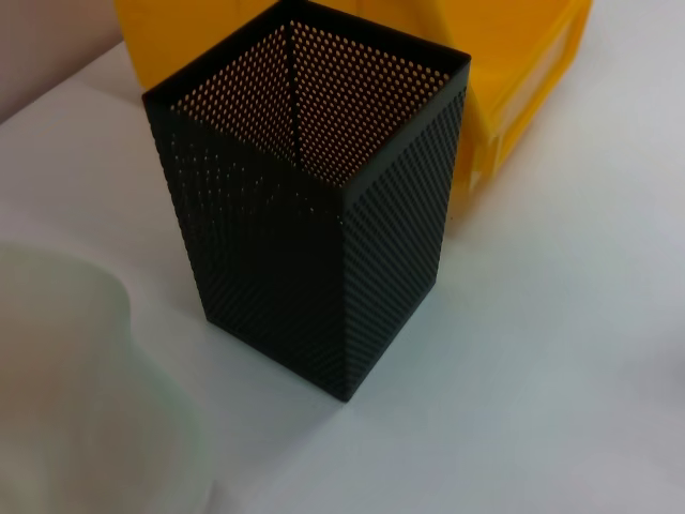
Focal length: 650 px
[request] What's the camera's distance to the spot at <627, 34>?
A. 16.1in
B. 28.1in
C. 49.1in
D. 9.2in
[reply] A. 16.1in
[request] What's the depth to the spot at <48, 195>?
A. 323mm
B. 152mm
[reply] A. 323mm
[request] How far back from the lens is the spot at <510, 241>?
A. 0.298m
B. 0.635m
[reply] A. 0.298m
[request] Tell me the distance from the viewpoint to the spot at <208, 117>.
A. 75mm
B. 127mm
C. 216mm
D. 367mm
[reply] C. 216mm
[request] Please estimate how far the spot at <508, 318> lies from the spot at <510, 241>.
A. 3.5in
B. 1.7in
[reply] B. 1.7in
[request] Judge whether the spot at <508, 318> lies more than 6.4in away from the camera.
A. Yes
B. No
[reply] A. Yes
